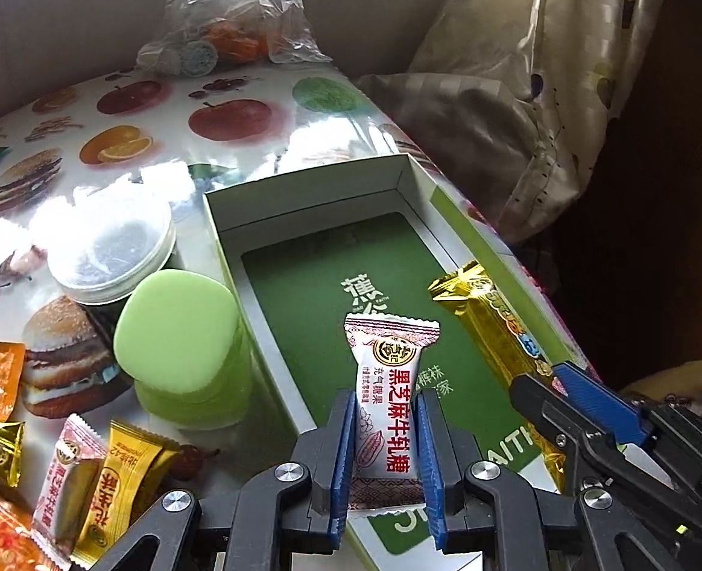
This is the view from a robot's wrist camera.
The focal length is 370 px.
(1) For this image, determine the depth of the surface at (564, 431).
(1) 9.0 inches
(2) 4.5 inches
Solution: (2)
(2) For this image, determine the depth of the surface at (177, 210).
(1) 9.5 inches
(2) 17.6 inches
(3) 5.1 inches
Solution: (1)
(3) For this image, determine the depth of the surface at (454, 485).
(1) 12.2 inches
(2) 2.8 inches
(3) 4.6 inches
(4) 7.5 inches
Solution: (2)
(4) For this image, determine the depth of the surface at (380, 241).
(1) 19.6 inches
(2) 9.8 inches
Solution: (2)
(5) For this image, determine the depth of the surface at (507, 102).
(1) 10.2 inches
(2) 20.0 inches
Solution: (2)
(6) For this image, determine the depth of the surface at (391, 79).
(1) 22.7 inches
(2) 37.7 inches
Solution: (1)
